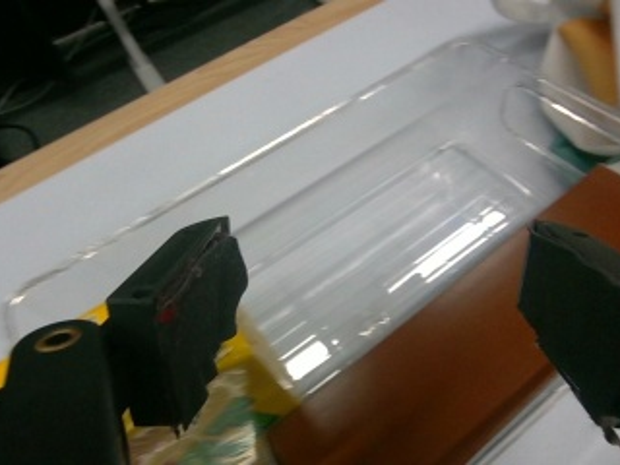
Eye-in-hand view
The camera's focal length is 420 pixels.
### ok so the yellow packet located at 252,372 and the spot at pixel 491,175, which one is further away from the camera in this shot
the spot at pixel 491,175

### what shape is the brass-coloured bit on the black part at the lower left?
round, like a ring

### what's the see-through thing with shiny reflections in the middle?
it's a clear plastic tray or container.

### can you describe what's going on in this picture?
a dark gripper is reaching over a pale table with a wooden edge. below it are a clear plastic tray, a brown box-like object and a yellow packet, and there's something white and orange at the top right. the picture is a bit blurry.

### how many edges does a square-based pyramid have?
eight edges

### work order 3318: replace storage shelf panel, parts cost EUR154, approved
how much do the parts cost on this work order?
EUR154

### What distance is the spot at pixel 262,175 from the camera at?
30.3 centimetres

